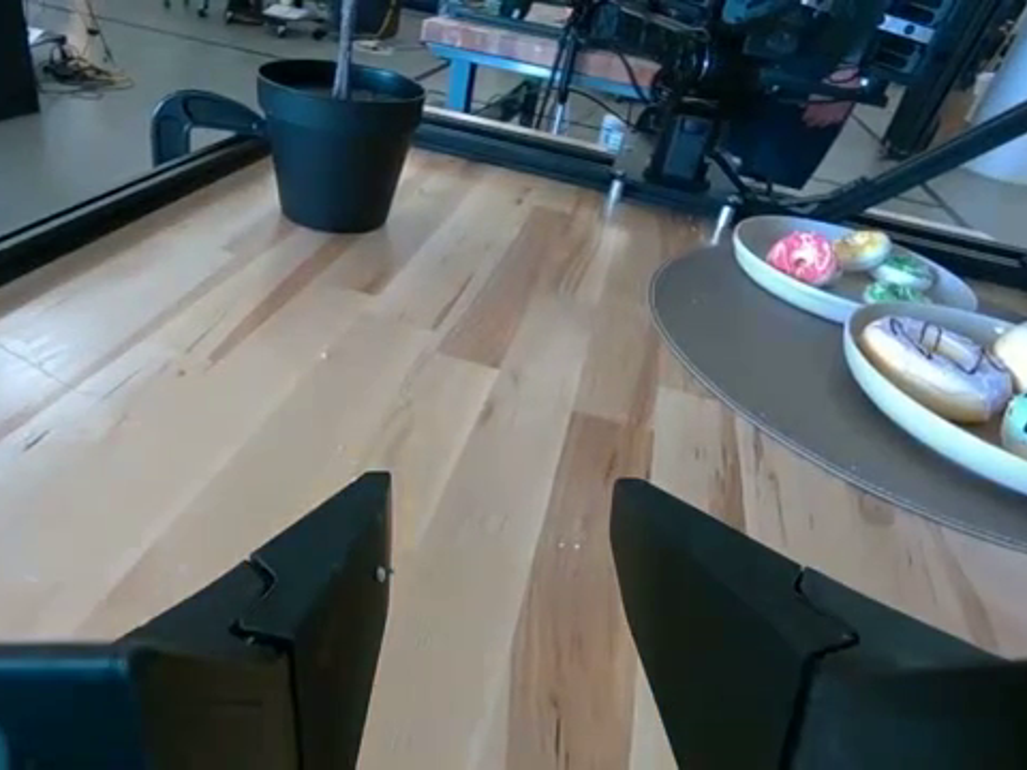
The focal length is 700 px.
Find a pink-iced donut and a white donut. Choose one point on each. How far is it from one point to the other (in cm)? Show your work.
Pink-iced donut: pixel (803, 253), depth ≈ 56.8 cm
White donut: pixel (936, 364), depth ≈ 40.0 cm
Gap in the image plane ≈ 9.8 cm
Depth gap = 56.8 - 40.0 = 16.8 cm
Distance = √(gap in the image plane² + depth gap²) = √(9.8² + 16.8²) = 19.4 cm
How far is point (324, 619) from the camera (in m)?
0.065
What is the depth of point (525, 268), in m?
0.528
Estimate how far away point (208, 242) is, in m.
0.489
